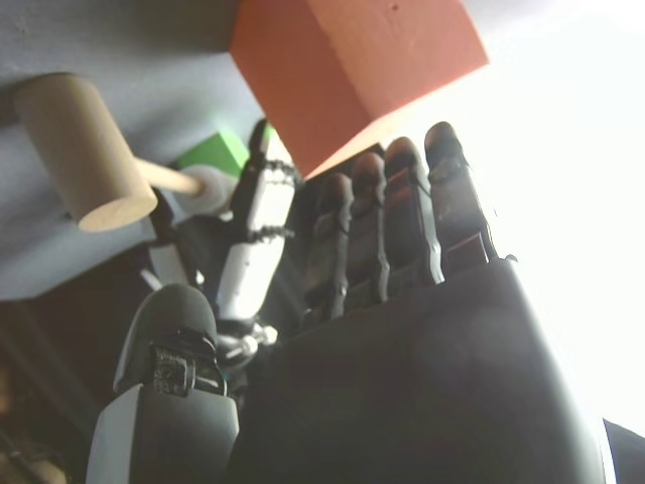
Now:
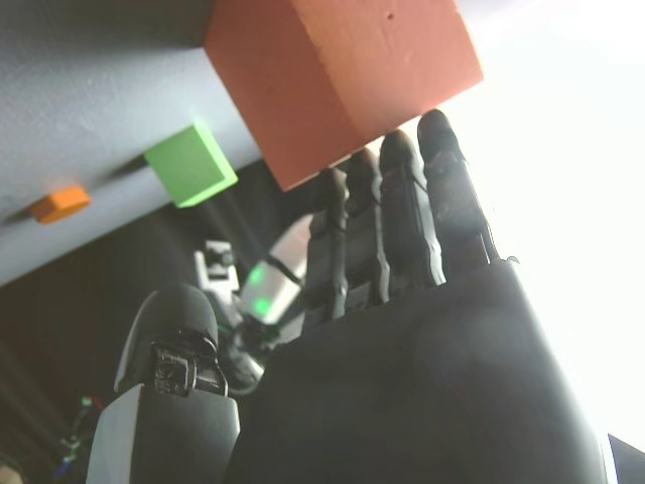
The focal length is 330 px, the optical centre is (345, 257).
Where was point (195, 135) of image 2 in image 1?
[220, 142]
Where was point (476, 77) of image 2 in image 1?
[481, 60]
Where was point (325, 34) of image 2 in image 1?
[335, 24]
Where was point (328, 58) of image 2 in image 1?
[338, 45]
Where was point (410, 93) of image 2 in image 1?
[416, 74]
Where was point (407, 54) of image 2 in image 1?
[411, 40]
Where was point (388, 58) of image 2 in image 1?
[393, 44]
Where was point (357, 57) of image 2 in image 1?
[365, 43]
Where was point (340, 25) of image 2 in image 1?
[348, 16]
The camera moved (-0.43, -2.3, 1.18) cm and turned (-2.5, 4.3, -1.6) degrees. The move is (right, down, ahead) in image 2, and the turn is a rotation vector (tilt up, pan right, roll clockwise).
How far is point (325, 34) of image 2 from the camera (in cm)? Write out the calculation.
Match in image 1: (335, 24)
Lens distortion: small
With the camera's turn undone = (335, 24) rotated by (2.5, -4.3, 1.6) degrees = (316, 0)
Parallax in y = 0 − 34 = -34 px
Pixels from centre = 0 − 257 = -257 px
Depth = (focal length × move down − pixels from centre × move ahead) ÷ parallax = (330 × (-2.3) − (-257) × 1.18) ÷ (-34) = (-759 − (-303.26)) ÷ (-34) = -455.74 ÷ (-34) = 13.4 cm
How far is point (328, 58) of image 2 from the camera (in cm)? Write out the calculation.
Match in image 1: (338, 45)
Lens distortion: small
With the camera's turn undone = (338, 45) rotated by (2.5, -4.3, 1.6) degrees = (319, 23)
Parallax in y = 23 − 58 = -35 px
Pixels from centre = 23 − 257 = -234 px
Depth = (focal length × move down − pixels from centre × move ahead) ÷ parallax = (330 × (-2.3) − (-234) × 1.18) ÷ (-35) = (-759 − (-276.12)) ÷ (-35) = -482.88 ÷ (-35) = 13.8 cm
